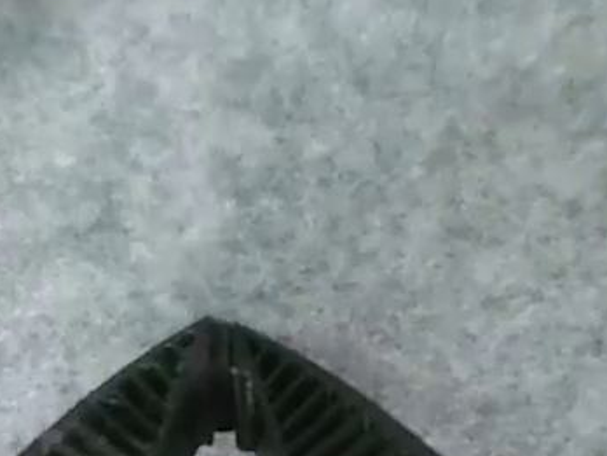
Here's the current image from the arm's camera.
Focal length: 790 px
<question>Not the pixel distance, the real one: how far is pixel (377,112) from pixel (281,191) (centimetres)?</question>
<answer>1.7</answer>
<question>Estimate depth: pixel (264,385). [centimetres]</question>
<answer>11.0</answer>
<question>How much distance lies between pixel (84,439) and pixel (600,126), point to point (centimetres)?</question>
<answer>7.8</answer>
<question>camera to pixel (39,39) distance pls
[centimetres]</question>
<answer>10.0</answer>
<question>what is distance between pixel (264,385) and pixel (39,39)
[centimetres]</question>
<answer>5.4</answer>
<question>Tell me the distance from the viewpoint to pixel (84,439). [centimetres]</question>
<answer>9.9</answer>
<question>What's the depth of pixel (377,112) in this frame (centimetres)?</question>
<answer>10.4</answer>
